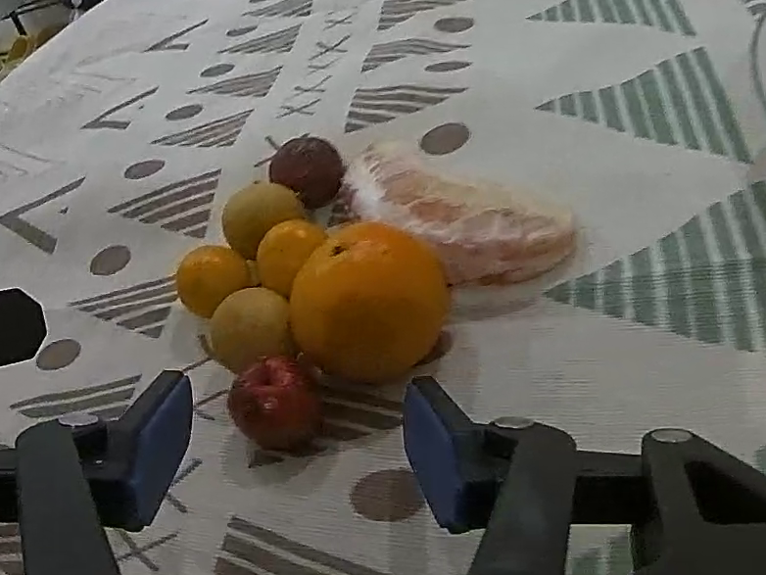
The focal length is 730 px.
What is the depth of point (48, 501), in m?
0.07
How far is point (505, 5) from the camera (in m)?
0.33
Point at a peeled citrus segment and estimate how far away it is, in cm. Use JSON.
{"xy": [489, 232], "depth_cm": 19.7}
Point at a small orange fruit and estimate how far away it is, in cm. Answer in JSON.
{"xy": [369, 299], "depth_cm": 17.5}
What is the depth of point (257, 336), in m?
0.20
